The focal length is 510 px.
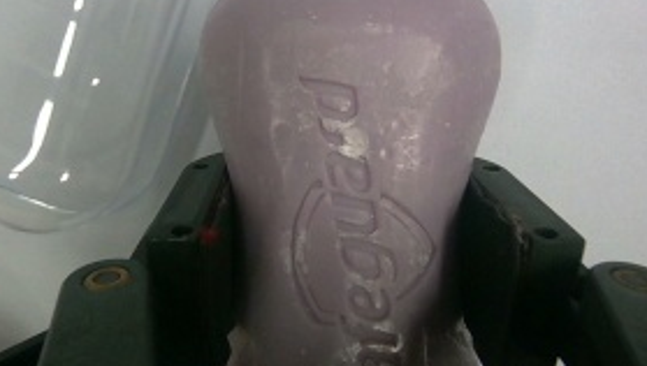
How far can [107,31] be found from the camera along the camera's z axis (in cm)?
11.7

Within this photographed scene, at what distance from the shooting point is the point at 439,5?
79 mm

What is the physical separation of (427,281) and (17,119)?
10.5 centimetres

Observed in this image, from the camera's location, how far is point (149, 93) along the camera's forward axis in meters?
0.120

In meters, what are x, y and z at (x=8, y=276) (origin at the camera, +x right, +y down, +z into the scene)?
(-0.083, 0.025, 0.128)

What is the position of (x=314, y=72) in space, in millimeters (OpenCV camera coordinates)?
(-2, -17, 76)

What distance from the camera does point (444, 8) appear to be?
79mm

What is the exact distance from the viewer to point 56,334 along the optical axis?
58 millimetres

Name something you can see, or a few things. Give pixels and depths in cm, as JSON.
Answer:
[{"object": "pale lilac soap bar", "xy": [349, 167], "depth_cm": 7.7}]

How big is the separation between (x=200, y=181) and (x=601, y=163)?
0.099 metres

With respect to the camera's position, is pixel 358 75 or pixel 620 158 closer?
pixel 358 75

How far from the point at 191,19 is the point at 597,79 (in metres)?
0.098

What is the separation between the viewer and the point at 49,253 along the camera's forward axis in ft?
0.417

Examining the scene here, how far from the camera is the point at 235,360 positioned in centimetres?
8.4

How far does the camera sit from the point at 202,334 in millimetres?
73

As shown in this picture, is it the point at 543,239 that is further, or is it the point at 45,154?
the point at 45,154
